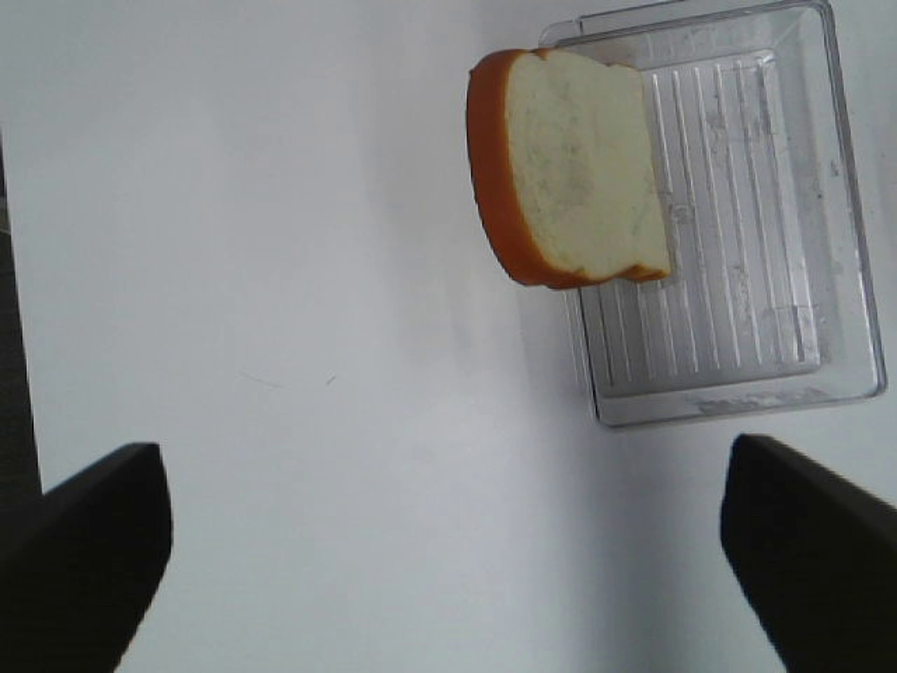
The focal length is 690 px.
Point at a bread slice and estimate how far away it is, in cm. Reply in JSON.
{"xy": [558, 140], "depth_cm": 28.6}
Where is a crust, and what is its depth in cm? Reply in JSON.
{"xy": [502, 218], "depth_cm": 26.5}
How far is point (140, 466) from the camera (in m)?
0.11
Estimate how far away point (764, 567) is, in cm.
10.9
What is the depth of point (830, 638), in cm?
9.3
